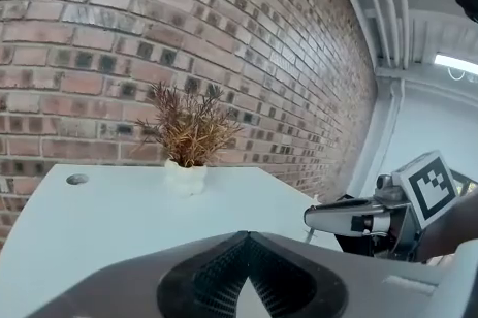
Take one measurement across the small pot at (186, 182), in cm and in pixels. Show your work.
Real span: about 9.4 cm
Opposite edges: (166, 176), (203, 182)
Apparent span = sqrt((203 - 166)^2 + (182 - 176)^2) = 37 px
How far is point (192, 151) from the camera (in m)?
0.326
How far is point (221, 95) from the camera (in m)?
0.541
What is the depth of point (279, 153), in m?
0.880
